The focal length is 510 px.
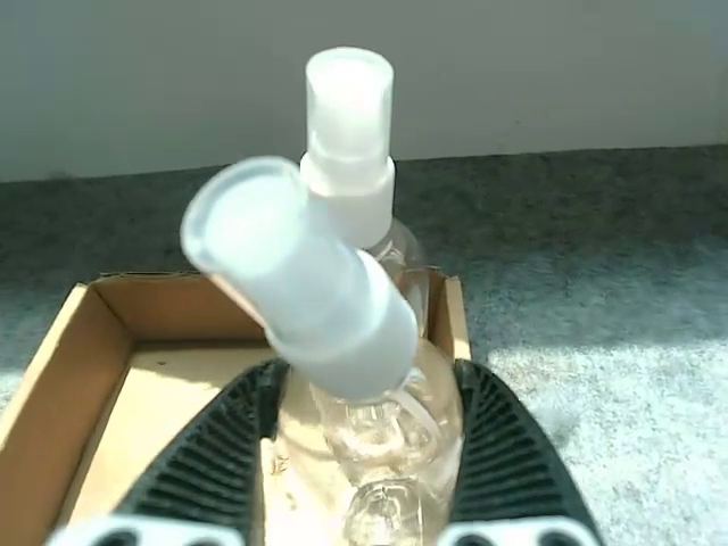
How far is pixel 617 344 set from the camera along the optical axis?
0.223 meters

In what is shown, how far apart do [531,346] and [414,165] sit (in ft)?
0.466

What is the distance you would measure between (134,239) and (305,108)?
121 millimetres

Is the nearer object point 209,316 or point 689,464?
point 689,464

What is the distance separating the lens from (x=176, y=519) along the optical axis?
0.260 ft

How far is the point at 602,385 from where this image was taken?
0.211 m

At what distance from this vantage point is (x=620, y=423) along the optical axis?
20.0 centimetres

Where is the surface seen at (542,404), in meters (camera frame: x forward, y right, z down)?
(0.207, 0.066, 0.053)

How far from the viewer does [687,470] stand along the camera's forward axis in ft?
0.612

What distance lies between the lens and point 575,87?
288 mm

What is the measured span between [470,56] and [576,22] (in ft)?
0.179

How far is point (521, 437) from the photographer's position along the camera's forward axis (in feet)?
0.311

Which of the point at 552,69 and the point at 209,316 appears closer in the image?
the point at 209,316

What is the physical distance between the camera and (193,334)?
23.0 cm

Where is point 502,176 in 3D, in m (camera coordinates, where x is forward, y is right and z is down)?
(0.305, 0.074, -0.058)

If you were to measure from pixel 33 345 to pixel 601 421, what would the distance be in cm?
25.3

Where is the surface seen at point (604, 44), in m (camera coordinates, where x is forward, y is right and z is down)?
(0.271, 0.120, -0.120)

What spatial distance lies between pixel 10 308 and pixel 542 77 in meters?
0.303

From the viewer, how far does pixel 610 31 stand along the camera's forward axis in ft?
0.871

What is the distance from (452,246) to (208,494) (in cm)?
20.1

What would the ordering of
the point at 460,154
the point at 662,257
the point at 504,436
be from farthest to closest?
the point at 460,154 > the point at 662,257 > the point at 504,436

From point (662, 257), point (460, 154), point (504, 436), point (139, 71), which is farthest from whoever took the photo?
point (460, 154)
